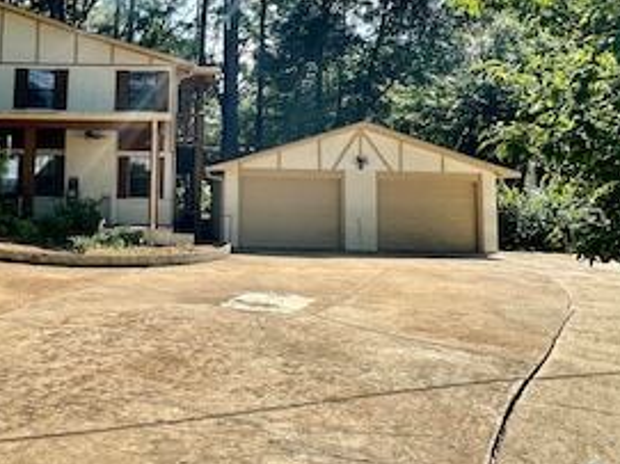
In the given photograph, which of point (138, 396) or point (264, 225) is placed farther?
point (264, 225)

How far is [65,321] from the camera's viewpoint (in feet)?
20.5

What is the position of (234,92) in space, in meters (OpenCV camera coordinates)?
(-3.18, -5.72, 23.26)

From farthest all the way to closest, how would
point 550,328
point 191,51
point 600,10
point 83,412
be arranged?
point 191,51 > point 550,328 > point 83,412 > point 600,10

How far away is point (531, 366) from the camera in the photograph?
19.9 feet

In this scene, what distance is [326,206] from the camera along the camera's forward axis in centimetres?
1687

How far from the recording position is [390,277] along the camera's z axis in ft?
36.6

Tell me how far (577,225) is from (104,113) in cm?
1401

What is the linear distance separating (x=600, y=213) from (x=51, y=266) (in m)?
9.22

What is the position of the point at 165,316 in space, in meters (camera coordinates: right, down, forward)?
(-1.72, 0.95, 6.82)

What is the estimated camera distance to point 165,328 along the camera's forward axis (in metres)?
6.30

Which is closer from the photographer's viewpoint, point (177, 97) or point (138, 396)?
point (138, 396)

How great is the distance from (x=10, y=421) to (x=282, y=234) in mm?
13133

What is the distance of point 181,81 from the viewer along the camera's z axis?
18.0m

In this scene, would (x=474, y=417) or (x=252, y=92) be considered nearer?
(x=474, y=417)

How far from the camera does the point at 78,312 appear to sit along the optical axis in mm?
6718

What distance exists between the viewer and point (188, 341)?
230 inches

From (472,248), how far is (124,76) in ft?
35.0

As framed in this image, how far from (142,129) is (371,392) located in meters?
12.9

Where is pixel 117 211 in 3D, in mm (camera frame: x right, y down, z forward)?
(-5553, -602, 16111)

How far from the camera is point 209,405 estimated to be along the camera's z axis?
434 centimetres

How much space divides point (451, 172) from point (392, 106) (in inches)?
402

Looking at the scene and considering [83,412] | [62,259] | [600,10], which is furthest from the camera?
[62,259]
